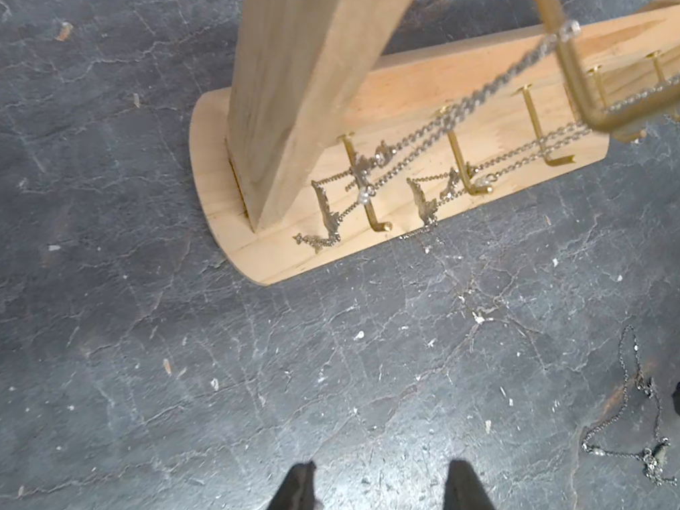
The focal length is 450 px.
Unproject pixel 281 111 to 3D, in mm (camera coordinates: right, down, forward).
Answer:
(-12, -29, 97)

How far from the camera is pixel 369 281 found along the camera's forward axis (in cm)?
23.2

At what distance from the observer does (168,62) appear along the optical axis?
21.6 centimetres

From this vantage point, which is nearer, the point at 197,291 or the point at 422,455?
the point at 197,291

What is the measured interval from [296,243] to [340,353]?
56 mm

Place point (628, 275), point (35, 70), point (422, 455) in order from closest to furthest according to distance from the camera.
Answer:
1. point (35, 70)
2. point (422, 455)
3. point (628, 275)

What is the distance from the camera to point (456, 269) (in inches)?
9.72

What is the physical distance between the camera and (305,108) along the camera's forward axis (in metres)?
0.08

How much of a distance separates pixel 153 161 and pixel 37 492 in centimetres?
13.2

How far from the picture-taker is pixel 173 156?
213mm

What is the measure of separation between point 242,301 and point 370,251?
68 mm

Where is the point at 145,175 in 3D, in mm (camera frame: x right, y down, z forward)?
(-86, -34, 209)

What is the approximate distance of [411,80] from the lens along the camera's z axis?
146 millimetres

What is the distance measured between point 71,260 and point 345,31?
0.18 meters

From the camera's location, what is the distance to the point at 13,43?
200mm

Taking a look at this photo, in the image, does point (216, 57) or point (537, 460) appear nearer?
point (216, 57)

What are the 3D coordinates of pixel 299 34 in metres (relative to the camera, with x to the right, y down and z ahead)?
(-0.006, -0.033, 0.071)

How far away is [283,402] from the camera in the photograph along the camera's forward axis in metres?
0.21

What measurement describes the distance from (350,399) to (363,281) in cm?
5.5

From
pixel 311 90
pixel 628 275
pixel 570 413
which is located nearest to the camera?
pixel 311 90

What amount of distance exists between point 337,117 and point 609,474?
0.28m

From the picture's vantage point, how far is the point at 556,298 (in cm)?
26.4

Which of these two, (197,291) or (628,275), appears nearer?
(197,291)
